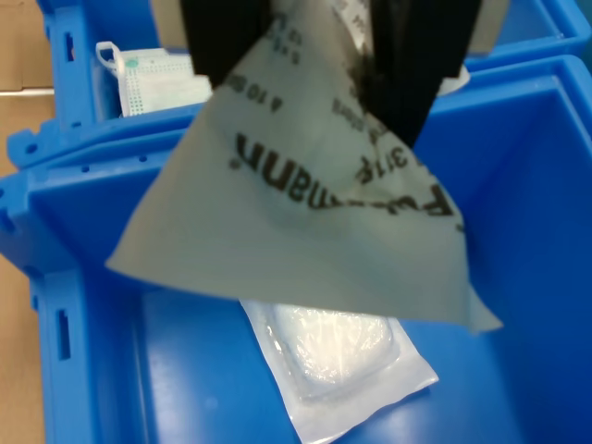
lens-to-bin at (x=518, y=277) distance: 288 millimetres
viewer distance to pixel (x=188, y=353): 293 millimetres
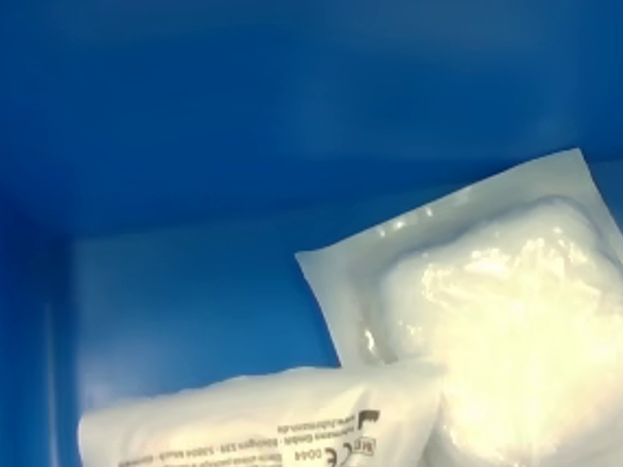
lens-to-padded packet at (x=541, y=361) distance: 273 millimetres
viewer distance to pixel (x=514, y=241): 283 millimetres
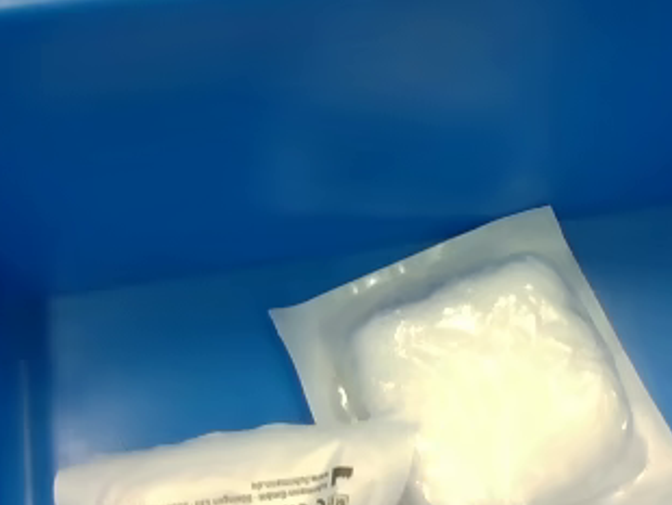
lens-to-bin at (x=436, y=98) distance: 257 millimetres
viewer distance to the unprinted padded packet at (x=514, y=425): 273 millimetres
